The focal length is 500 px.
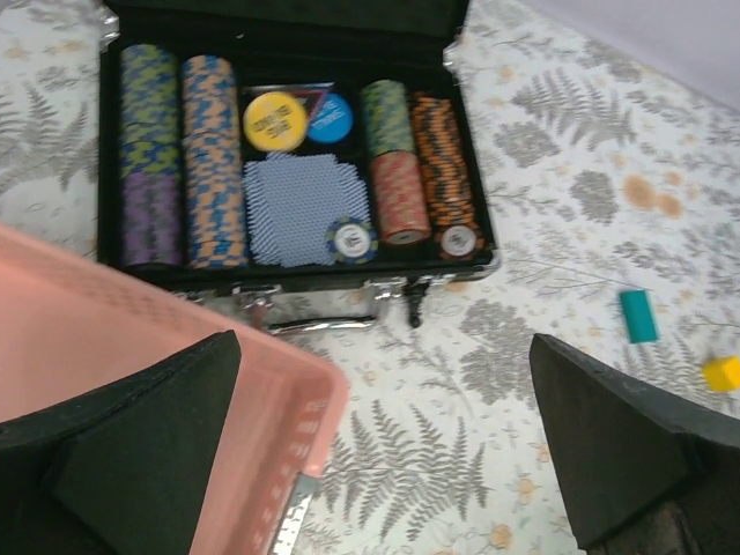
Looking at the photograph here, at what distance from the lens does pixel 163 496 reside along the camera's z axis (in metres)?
0.103

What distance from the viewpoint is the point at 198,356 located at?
0.122m

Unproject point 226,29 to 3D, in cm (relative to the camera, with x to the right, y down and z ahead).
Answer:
(-11.4, -19.7, 39.9)

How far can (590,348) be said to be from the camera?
1.478 ft

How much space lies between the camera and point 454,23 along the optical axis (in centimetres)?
43.2

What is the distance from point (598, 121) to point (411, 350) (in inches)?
13.65

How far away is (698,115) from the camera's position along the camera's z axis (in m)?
0.588

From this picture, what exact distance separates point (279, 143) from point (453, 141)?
14.8 centimetres

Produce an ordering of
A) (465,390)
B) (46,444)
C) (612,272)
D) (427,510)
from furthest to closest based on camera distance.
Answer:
(612,272) → (465,390) → (427,510) → (46,444)

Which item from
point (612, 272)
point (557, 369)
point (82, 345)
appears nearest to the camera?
point (557, 369)

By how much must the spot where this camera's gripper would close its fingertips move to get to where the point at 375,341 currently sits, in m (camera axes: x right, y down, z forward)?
(0.001, 0.031, 0.252)

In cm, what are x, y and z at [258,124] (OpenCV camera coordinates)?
(-9.0, -12.5, 41.0)

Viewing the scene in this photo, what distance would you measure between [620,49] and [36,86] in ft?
1.987

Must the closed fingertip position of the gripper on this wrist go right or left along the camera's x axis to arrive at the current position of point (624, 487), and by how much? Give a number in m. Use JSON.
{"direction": "right", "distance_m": 0.043}

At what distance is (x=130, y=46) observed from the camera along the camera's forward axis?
381 millimetres

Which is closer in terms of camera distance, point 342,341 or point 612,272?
point 342,341

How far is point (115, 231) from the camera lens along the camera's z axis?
0.342 meters

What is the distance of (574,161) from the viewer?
513 millimetres

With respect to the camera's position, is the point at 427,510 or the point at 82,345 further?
the point at 427,510

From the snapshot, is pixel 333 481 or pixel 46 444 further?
pixel 333 481

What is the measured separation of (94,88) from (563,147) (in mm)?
439

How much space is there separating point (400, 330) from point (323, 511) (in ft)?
0.487

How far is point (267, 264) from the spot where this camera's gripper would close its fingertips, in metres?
0.238

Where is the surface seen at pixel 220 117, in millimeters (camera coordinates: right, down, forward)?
(-111, -119, 376)

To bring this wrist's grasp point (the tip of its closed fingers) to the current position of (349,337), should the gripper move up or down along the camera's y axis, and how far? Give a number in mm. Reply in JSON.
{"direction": "down", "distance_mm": 27}

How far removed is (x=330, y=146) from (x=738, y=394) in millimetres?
468

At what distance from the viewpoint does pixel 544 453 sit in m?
0.409
